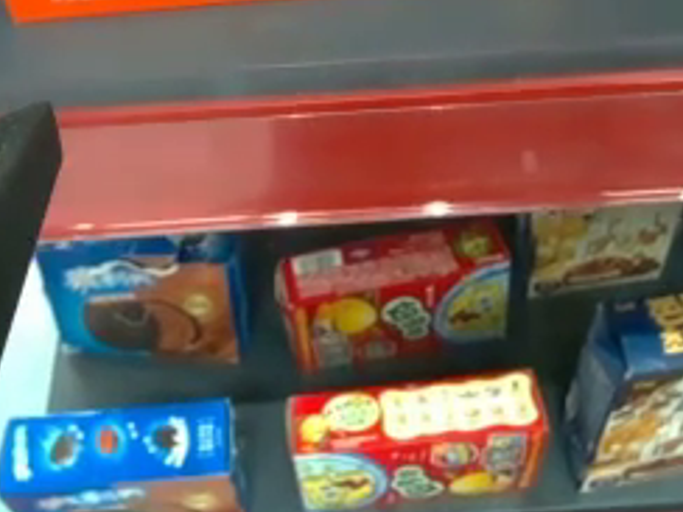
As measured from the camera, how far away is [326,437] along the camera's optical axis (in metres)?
0.49

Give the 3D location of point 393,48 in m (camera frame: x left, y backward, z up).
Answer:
(-0.014, -0.241, 0.055)

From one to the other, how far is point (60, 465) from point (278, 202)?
0.967ft

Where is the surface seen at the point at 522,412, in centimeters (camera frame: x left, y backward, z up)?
(-9.5, -48.8, -8.2)

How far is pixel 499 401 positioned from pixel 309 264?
5.32 inches

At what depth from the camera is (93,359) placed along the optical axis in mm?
602

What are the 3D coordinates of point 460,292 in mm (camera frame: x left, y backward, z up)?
(-71, -548, -21)

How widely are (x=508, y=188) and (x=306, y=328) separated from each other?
310 mm

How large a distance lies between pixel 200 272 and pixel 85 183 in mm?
297

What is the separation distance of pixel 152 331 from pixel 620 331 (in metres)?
0.29

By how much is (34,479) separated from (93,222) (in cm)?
27.8

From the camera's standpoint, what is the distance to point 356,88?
243 millimetres

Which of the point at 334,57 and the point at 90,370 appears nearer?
the point at 334,57

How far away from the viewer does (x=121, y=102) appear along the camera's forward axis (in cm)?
24.4

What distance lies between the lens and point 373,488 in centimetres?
51.5

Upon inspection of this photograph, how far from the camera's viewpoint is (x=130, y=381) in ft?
1.94

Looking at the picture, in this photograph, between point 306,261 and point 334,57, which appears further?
point 306,261

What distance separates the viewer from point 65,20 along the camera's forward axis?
255 millimetres

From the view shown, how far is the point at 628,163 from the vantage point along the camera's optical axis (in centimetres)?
25.2

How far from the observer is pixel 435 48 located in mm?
241
